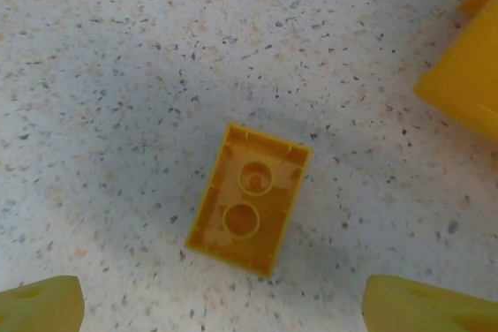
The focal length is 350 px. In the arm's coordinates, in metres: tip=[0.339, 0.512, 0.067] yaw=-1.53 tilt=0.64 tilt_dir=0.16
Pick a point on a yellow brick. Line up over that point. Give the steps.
Yellow brick: pixel (248, 199)
Spot straight below the gripper: (232, 270)
Gap right in the image ≈ 0.007 m
Gap up in the image ≈ 0.028 m
Image right, in the arm's axes = (cos(yaw), sin(yaw)) = (cos(-1.53), sin(-1.53)) = (0.041, -0.999)
Image up, in the arm's axes = (-sin(yaw), cos(yaw)) = (0.999, 0.041)
Move = gap right * image right + gap up * image up = 0.007 * (0.041, -0.999) + 0.028 * (0.999, 0.041) = (0.028, -0.006) m
Target = tip + move = (0.339, 0.512) + (0.028, -0.006) = (0.367, 0.506) m
Distance to move = sqrt(0.028^2 + (-0.006)^2) = 0.029 m
Lined up before the move (within 0.02 m)? 0.029 >= 0.02, so no
